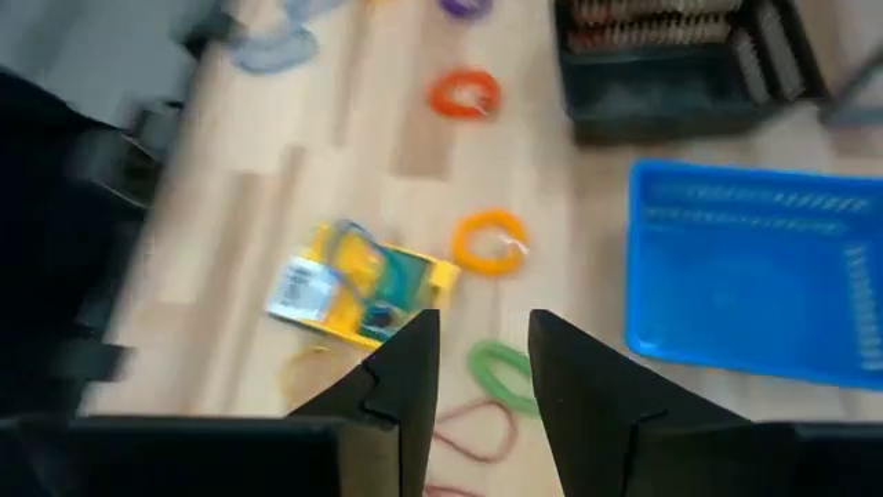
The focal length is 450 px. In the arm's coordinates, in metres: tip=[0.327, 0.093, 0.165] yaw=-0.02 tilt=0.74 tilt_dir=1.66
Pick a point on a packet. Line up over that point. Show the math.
Packet: at (356, 289)
Where the gripper would land: (487, 387)
Error right in the image: about -0.084 m
Error up in the image: about 0.062 m
Image right, in the arm's axes = (cos(yaw), sin(yaw)) = (cos(-0.02), sin(-0.02)) = (1.000, -0.020)
Image up, in the arm's axes = (-sin(yaw), cos(yaw)) = (0.020, 1.000)
Move = error right * image right + error up * image up = -0.084 * (1.000, -0.020) + 0.062 * (0.020, 1.000) = (-0.083, 0.064) m
New position = tip + move = (0.327, 0.093) + (-0.083, 0.064) = (0.244, 0.157) m
Length of the move = sqrt((-0.083)^2 + 0.064^2) = 0.105 m
Lined up before the move (within 0.02 m)? 0.105 >= 0.02, so no
